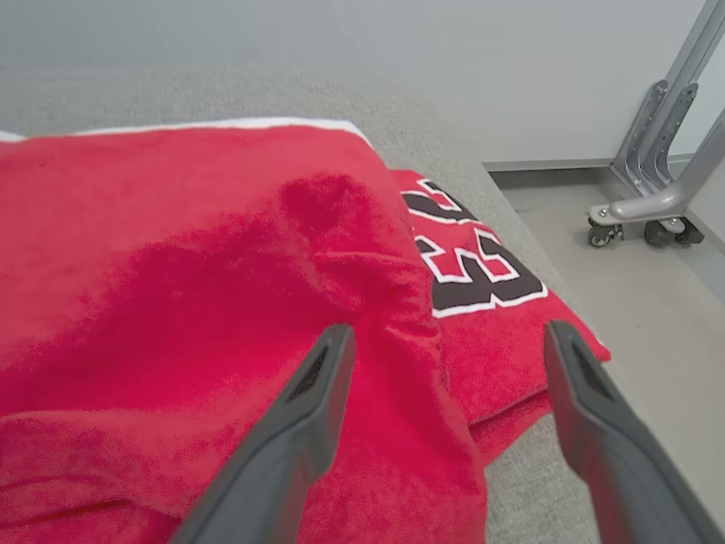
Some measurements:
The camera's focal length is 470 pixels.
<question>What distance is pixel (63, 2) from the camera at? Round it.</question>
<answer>It's about 55 cm away.</answer>
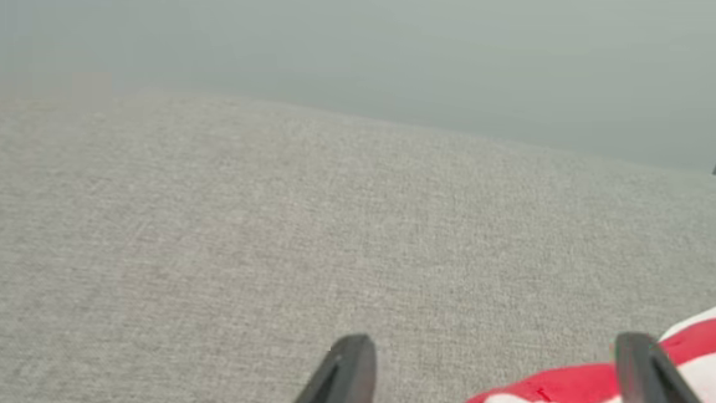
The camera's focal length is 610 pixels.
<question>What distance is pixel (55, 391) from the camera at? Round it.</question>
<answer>It's about 18 cm away.</answer>
